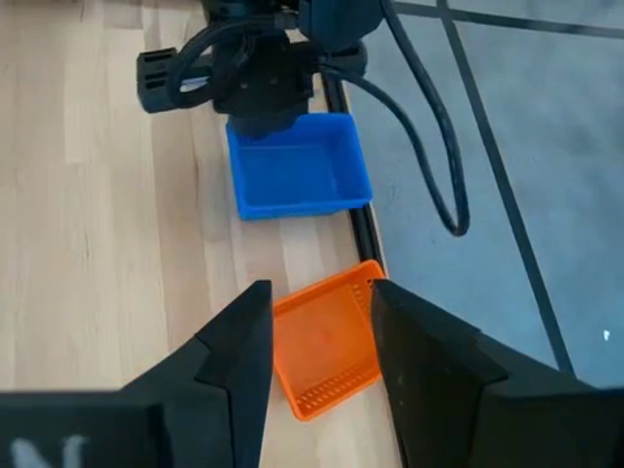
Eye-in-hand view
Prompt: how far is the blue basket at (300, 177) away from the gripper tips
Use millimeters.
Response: The straight-line distance between the gripper tips and the blue basket is 434 mm.

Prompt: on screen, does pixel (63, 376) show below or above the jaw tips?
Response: In the photo, pixel (63, 376) is below the jaw tips.

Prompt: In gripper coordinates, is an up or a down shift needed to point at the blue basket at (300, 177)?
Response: In the end effector's frame, the vertical direction toward the blue basket at (300, 177) is down.

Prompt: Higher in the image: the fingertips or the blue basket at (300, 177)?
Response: In the image, the blue basket at (300, 177) appears higher than the fingertips.

